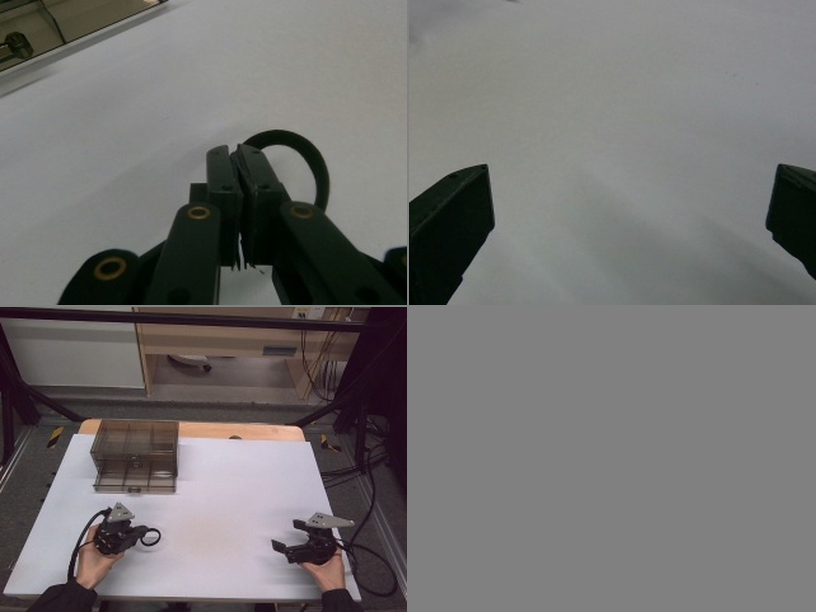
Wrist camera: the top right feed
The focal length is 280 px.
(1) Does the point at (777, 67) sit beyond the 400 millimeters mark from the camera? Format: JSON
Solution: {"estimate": false}
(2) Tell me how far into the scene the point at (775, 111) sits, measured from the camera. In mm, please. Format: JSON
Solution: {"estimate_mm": 170}
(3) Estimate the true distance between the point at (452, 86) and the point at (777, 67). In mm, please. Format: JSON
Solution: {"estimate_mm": 246}
